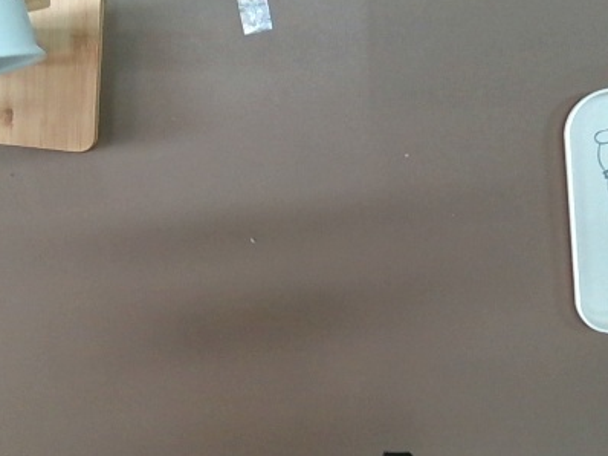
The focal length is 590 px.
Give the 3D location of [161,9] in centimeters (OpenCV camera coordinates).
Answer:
(-11.8, -18.0, 48.4)

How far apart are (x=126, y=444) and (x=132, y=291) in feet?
0.509

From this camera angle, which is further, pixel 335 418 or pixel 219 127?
pixel 335 418

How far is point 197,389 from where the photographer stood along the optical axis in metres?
0.548

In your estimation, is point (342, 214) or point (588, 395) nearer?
point (342, 214)

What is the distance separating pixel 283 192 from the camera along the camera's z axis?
0.520 meters

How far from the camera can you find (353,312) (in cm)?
54.6

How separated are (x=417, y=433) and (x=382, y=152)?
0.271 m

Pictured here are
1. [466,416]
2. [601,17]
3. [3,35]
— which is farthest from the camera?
[466,416]

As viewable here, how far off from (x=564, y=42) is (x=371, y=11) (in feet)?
0.536

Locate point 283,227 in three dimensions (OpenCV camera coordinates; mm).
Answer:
(-19, -1, 526)

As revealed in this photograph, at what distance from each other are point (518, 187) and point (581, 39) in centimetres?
13.1

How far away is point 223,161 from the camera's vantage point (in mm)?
511

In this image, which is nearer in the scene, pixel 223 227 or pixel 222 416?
pixel 223 227

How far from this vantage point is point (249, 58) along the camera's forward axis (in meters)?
0.497

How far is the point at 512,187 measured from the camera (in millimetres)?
537

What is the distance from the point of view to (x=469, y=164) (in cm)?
53.0

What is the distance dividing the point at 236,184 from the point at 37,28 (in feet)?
0.682

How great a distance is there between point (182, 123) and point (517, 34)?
289mm

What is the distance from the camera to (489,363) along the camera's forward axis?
0.566 meters

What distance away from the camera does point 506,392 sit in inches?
22.58

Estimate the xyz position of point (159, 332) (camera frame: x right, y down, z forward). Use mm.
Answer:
(-133, 97, 535)

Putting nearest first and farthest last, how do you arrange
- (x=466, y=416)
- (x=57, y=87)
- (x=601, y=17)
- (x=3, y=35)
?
(x=3, y=35) < (x=57, y=87) < (x=601, y=17) < (x=466, y=416)
